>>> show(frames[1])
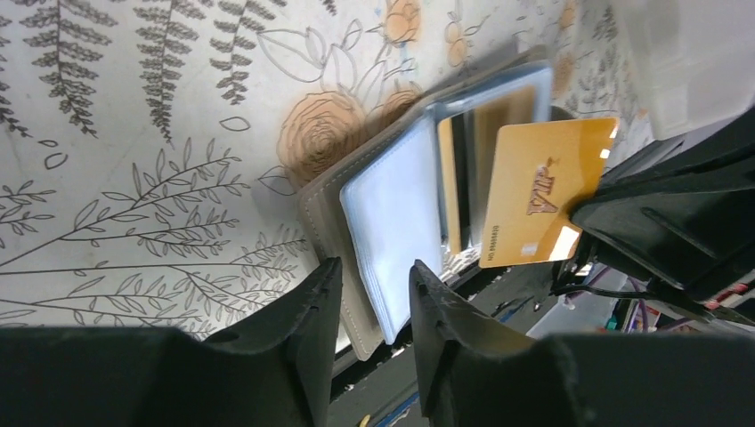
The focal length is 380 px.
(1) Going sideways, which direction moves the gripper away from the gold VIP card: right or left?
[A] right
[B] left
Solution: B
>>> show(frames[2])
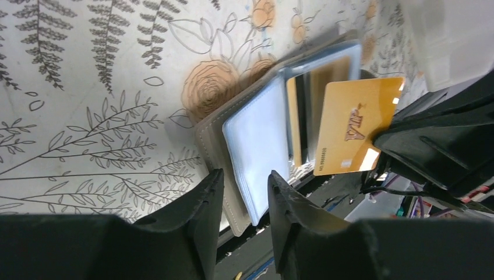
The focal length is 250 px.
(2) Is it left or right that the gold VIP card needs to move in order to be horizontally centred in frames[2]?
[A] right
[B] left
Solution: B
